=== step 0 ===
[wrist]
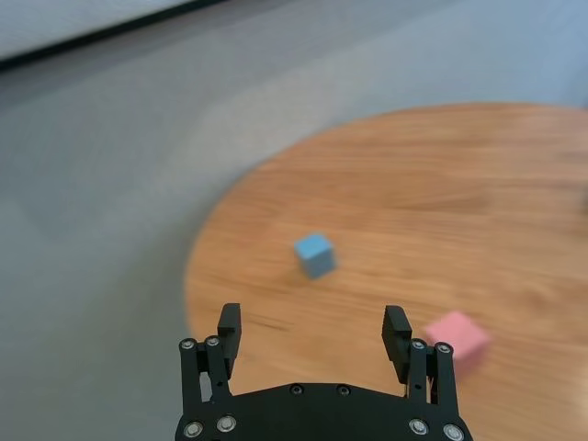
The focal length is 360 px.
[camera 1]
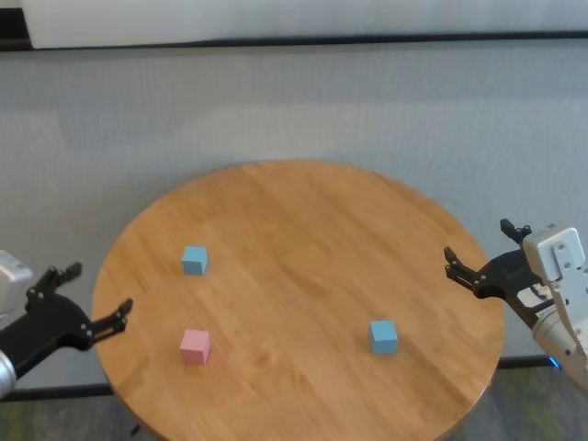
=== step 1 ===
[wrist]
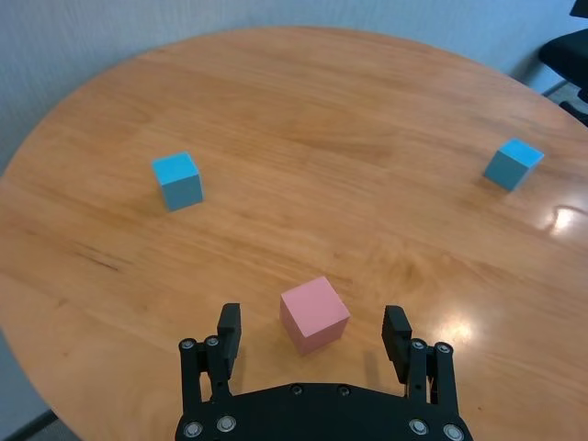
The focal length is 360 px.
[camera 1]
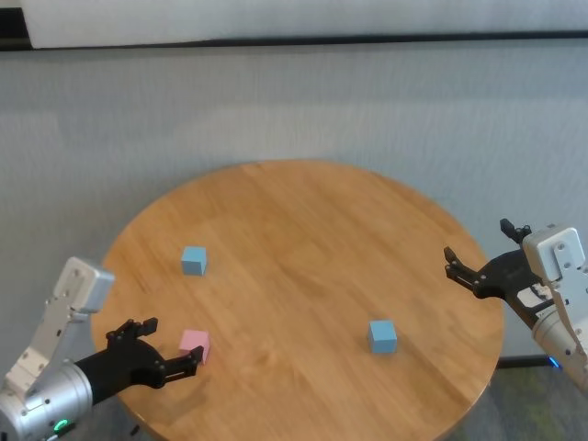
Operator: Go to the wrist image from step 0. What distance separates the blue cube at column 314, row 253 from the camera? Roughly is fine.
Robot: 350 millimetres
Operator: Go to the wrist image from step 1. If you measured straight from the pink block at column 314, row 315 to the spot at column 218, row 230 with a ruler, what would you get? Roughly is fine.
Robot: 113 millimetres
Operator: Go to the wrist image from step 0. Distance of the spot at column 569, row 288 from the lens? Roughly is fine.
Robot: 290 millimetres
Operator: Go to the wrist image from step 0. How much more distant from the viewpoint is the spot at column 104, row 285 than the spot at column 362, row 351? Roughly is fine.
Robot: 248 millimetres
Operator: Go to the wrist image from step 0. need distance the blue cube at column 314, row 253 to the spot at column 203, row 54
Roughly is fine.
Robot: 330 millimetres
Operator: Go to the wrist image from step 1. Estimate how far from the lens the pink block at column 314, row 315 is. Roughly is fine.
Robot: 204 millimetres
